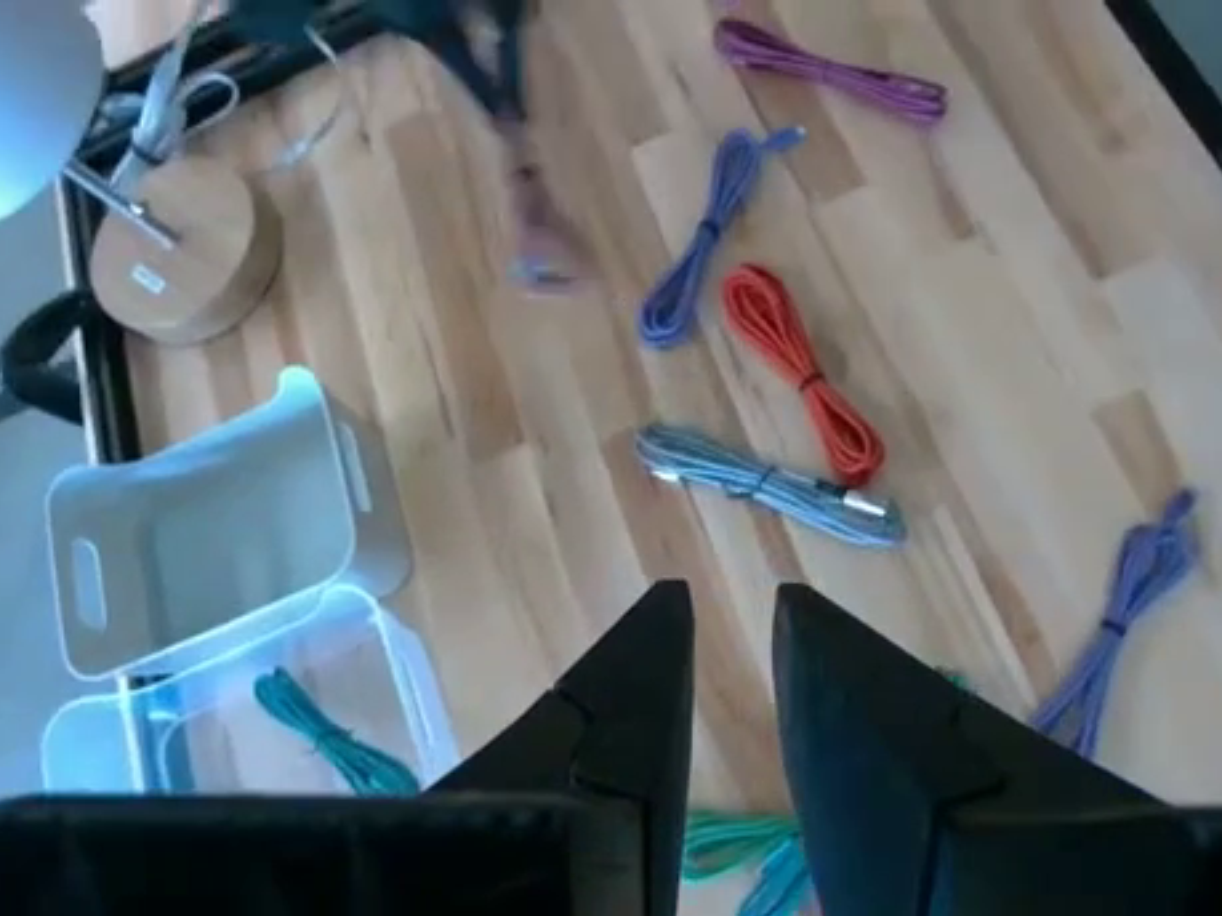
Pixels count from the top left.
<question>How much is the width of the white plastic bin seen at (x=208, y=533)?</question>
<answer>about 20.6 centimeters</answer>
